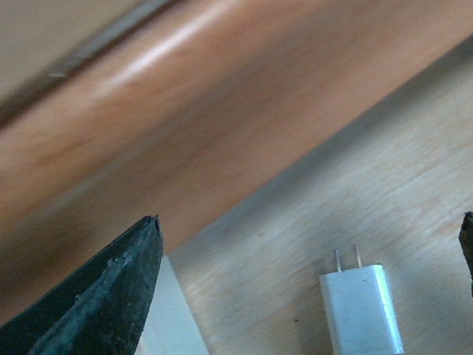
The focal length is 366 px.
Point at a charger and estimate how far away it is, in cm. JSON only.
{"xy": [360, 314], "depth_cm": 20.5}
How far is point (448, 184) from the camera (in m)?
0.244
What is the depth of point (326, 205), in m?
0.261
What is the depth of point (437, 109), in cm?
27.0
